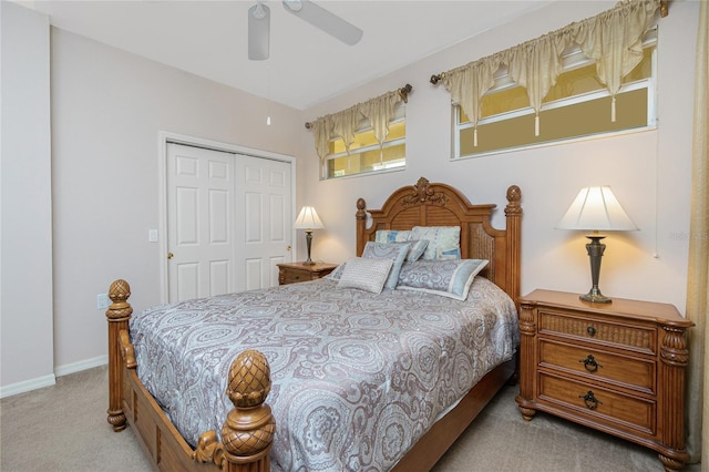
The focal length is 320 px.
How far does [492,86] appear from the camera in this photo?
103 inches

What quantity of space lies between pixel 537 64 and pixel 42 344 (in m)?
4.31

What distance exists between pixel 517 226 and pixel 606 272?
0.62 metres

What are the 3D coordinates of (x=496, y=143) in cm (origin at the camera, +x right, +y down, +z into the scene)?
(120, -78, 266)

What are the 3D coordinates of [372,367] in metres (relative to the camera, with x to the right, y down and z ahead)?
(0.06, 0.45, 1.09)

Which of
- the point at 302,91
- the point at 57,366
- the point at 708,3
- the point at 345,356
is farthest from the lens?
the point at 302,91

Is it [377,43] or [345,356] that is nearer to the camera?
[345,356]

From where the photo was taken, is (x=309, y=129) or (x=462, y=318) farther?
(x=309, y=129)

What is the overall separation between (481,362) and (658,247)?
1.33 m

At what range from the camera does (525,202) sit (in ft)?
8.03

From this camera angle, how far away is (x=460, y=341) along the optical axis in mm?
1570

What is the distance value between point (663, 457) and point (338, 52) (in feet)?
11.7

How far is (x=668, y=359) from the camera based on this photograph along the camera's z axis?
153 cm

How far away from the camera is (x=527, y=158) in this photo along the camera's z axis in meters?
2.44

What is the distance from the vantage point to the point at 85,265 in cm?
272

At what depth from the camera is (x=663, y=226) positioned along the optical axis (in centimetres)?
191

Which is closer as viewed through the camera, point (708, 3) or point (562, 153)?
point (708, 3)

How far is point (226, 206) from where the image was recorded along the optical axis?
12.0 feet

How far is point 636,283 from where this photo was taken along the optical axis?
2000 millimetres

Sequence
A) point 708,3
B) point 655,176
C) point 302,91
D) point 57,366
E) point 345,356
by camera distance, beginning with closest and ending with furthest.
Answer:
point 345,356 → point 708,3 → point 655,176 → point 57,366 → point 302,91

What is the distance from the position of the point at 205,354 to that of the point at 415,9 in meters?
2.68

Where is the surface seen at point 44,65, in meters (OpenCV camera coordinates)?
(-2.40, -1.32, 2.44)

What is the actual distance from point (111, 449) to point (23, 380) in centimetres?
133
